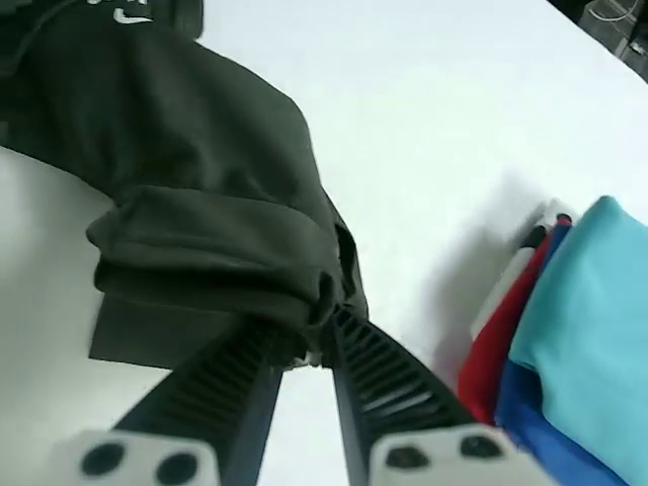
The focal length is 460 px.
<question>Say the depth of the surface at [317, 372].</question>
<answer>25.3 cm</answer>
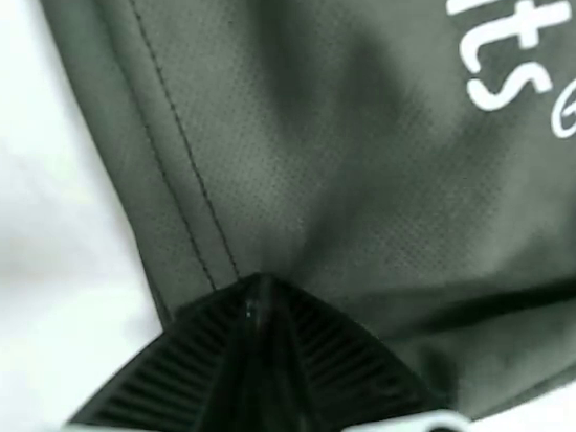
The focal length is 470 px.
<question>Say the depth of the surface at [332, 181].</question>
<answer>10.7 cm</answer>
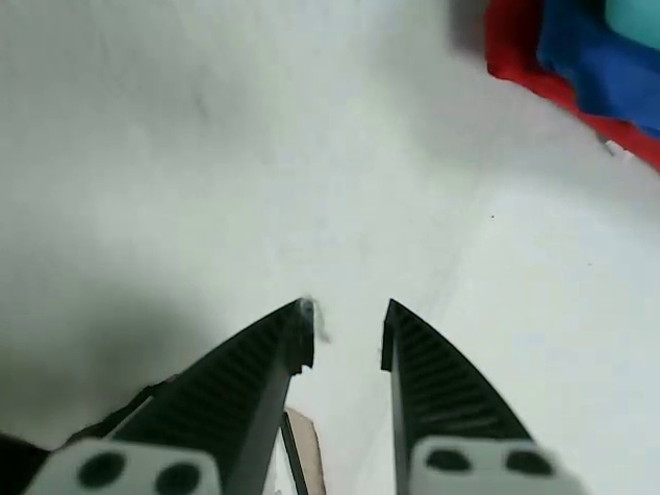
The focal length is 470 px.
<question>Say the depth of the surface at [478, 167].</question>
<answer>20.9 cm</answer>
